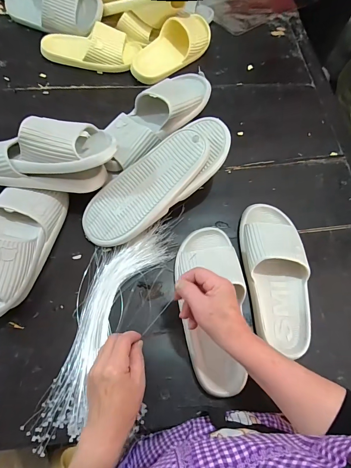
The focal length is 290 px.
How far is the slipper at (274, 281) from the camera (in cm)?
48.3
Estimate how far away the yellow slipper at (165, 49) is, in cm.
71.3
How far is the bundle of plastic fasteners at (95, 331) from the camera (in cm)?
46.0
